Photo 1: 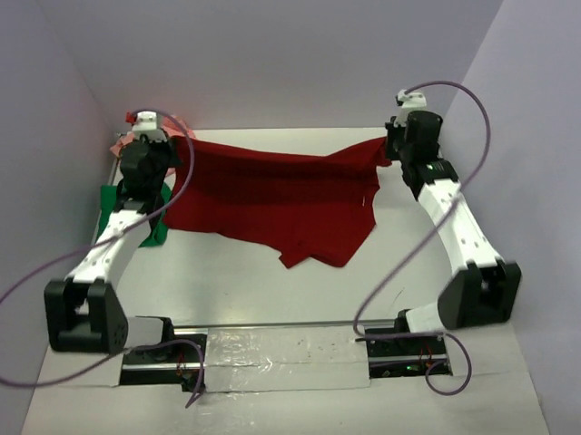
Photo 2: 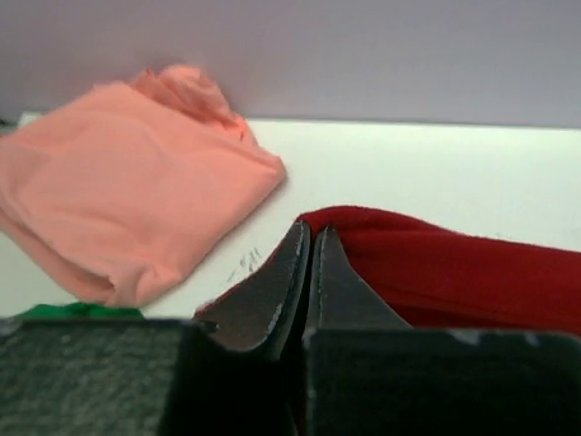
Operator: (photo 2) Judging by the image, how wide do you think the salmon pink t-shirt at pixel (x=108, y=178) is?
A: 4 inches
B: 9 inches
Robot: B: 9 inches
